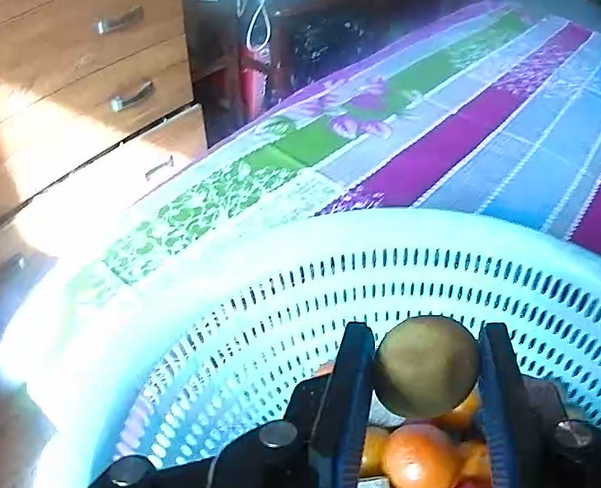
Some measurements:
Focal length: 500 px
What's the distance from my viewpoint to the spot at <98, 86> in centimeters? 91.9 centimeters
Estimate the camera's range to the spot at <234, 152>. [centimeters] 50.5 centimeters
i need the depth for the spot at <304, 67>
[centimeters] 127.0 centimeters
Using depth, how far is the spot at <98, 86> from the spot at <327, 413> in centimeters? 99.8 centimeters
